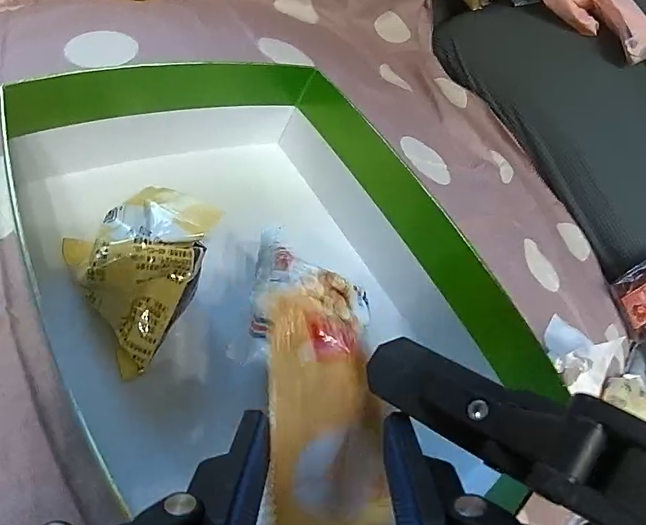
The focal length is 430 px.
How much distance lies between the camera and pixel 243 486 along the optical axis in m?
0.079

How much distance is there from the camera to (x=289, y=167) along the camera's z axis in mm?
307

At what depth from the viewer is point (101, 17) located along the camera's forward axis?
334 millimetres

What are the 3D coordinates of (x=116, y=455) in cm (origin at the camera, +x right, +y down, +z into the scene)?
(-8.5, 7.6, 14.8)

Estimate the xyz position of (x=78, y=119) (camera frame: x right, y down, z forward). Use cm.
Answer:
(-12.8, -7.9, 19.1)

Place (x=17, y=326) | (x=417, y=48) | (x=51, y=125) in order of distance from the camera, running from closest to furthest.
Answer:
1. (x=17, y=326)
2. (x=51, y=125)
3. (x=417, y=48)

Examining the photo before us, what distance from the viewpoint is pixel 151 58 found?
319 mm

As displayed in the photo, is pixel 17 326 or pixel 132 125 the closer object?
pixel 17 326

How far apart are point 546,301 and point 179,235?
1.249 feet

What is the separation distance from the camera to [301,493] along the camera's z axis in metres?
0.102

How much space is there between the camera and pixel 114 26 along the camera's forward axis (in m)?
0.331

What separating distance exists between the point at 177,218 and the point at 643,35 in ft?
2.618

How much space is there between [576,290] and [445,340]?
1.084 feet

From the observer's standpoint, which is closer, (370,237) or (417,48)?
(370,237)

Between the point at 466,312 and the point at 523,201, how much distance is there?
14.58 inches

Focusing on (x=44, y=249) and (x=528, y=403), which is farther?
(x=44, y=249)

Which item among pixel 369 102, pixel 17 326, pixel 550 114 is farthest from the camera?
pixel 550 114

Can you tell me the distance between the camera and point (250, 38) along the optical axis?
418 mm

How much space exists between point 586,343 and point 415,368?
35.0 cm

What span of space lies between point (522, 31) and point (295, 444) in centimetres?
80.2

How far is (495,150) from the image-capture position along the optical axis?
58.8 cm

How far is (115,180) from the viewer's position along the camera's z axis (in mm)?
229

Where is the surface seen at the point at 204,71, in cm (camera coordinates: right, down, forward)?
(-6.7, -11.0, 22.1)
